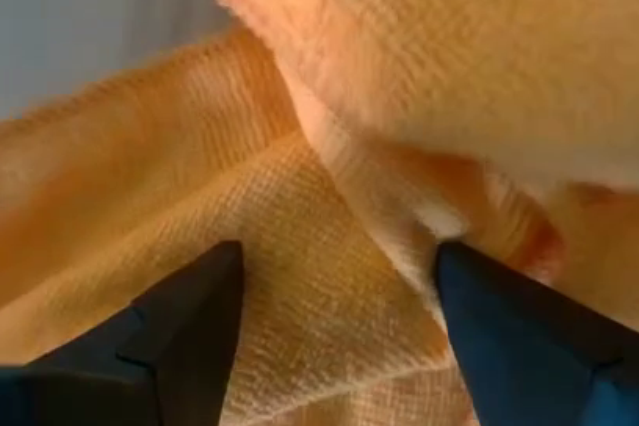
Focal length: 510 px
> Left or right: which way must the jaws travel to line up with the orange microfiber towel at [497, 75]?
right
